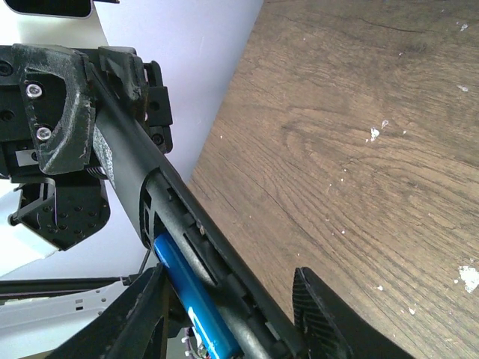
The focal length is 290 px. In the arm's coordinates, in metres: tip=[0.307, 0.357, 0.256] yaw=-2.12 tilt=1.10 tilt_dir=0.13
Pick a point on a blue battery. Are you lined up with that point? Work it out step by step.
Blue battery: at (221, 345)
Where the gripper would land if lowered vertically: (242, 284)
Error right in the image ≈ 0.016 m, after correcting for the viewing angle (in raw pixels, the point is left of the landing spot)
Error up in the image ≈ -0.013 m
Image right, in the arm's axes = (cos(yaw), sin(yaw)) = (cos(-2.12), sin(-2.12)) = (-0.522, -0.853)
Image up, in the arm's axes = (-sin(yaw), cos(yaw)) = (0.853, -0.522)
Move = error right × image right + error up × image up = 0.016 × (-0.522, -0.853) + (-0.013) × (0.853, -0.522) = (-0.019, -0.007) m
Target = tip + move = (0.307, 0.357) + (-0.019, -0.007) = (0.288, 0.350) m
Length of the move = √((-0.019)² + (-0.007)²) = 0.02025 m
Lined up (within 0.02 m)? 0.02025 ≥ 0.02, so no
